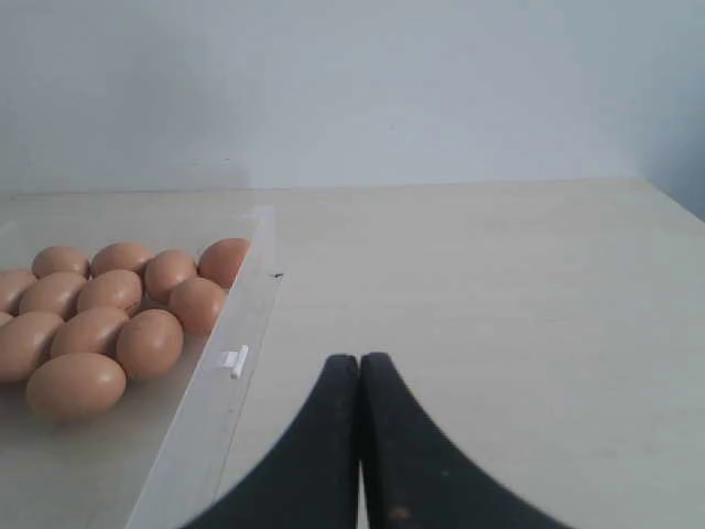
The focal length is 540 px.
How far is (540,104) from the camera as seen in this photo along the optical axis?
646mm

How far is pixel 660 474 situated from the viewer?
1.074 feet

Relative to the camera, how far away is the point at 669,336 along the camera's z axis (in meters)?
0.440

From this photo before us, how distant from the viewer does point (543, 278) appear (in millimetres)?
514

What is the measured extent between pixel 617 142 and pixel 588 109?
0.200 ft

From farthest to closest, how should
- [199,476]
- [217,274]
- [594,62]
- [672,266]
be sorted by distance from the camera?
[594,62], [672,266], [217,274], [199,476]

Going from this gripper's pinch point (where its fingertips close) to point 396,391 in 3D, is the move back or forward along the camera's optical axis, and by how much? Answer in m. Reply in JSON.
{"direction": "back", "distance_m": 0.023}

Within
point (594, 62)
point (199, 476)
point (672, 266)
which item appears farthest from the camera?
point (594, 62)

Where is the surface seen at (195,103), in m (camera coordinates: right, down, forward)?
(-0.183, -0.165, 0.644)

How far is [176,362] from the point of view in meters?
0.415

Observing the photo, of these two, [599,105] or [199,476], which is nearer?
[199,476]

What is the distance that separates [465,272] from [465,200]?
17.2 centimetres

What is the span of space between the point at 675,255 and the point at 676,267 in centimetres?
2.7

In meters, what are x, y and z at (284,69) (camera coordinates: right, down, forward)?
(-0.076, -0.198, 0.623)

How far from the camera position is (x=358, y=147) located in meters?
0.674

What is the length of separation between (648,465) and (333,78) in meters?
0.483

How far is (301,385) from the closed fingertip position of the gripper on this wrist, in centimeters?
28.4

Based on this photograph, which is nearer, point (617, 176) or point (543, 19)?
point (543, 19)

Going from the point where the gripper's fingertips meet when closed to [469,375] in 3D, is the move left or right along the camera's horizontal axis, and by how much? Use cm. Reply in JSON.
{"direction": "right", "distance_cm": 8.6}

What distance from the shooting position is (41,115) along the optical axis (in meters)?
0.653

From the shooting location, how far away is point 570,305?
477 mm

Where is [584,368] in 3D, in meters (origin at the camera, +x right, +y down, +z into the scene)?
(0.174, 0.094, 0.407)

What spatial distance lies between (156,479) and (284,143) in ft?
1.586

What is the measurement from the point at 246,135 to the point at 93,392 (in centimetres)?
39.6

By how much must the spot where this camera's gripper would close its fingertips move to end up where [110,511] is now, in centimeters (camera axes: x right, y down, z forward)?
(-13.6, 11.7, 18.8)

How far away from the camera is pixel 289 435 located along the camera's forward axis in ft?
0.276

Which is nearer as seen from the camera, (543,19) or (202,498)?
(202,498)
